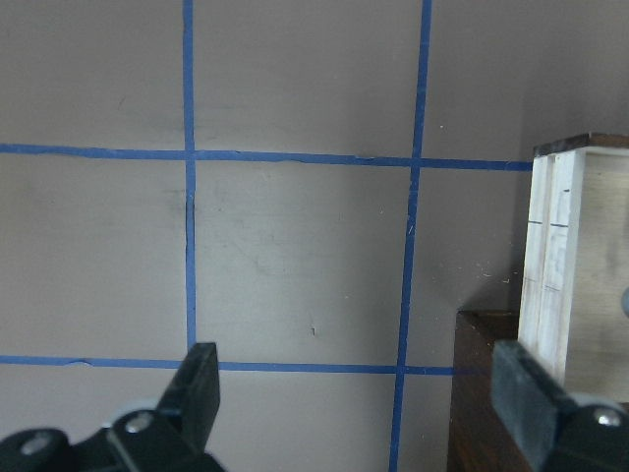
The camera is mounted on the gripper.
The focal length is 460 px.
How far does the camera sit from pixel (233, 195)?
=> 48.5cm
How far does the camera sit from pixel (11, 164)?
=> 47.3cm
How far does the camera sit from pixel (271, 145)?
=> 47.8cm
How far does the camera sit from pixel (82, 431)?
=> 52.5cm
